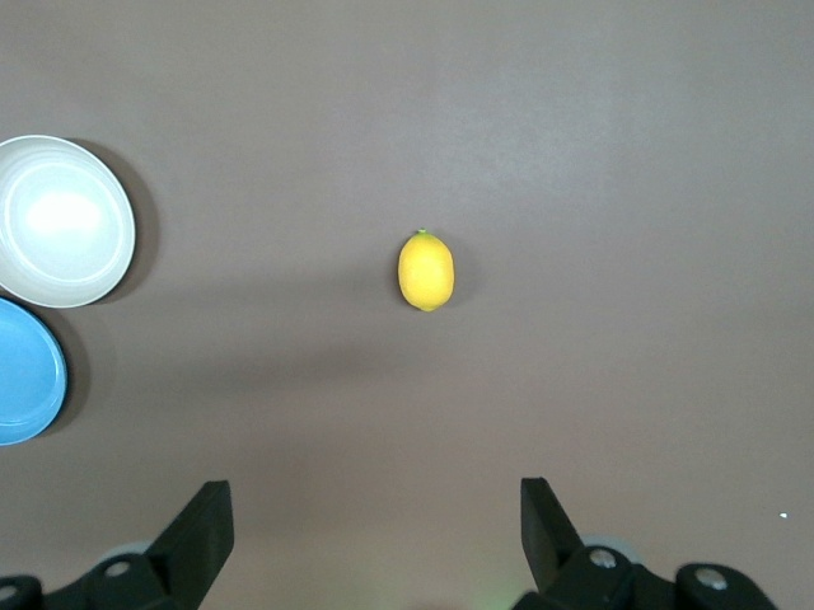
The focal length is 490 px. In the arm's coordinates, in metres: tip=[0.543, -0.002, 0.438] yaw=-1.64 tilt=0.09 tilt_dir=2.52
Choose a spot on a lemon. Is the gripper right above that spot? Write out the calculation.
Lemon: pixel (425, 259)
Spot straight below the gripper: (412, 295)
Gap right in the image ≈ 0.014 m
Gap up in the image ≈ 0.039 m
Image right, in the arm's axes = (cos(yaw), sin(yaw)) = (cos(-1.64), sin(-1.64)) = (-0.069, -0.998)
Image up, in the arm's axes = (-sin(yaw), cos(yaw)) = (0.998, -0.069)
Move = gap right × image right + gap up × image up = 0.014 × (-0.069, -0.998) + 0.039 × (0.998, -0.069) = (0.038, -0.017) m
Goal = tip + move = (0.543, -0.002) + (0.038, -0.017) = (0.581, -0.019) m
Length of the move = √(0.038² + (-0.017)²) = 0.042 m
Lined up (within 0.02 m)? 0.042 ≥ 0.02, so no
